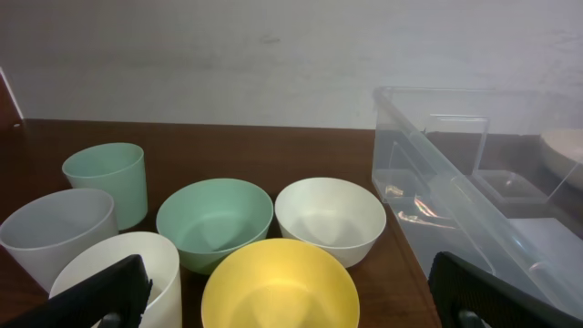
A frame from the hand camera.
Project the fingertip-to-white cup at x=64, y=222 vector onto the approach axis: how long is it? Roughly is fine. 0.15 metres.
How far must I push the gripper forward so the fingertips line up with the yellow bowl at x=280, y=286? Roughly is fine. 0.13 metres.
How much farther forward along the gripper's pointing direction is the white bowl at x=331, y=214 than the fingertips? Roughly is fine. 0.24 metres.
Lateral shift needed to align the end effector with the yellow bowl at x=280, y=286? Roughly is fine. Left 0.01 metres.
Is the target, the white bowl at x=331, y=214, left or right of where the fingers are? Right.
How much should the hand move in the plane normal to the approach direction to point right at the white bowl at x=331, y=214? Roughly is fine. Right 0.05 metres, down 0.15 metres.
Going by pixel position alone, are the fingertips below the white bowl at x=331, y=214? Yes.
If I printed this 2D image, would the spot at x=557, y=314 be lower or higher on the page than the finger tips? Lower.
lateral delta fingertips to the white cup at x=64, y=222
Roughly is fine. Left 0.21 metres.
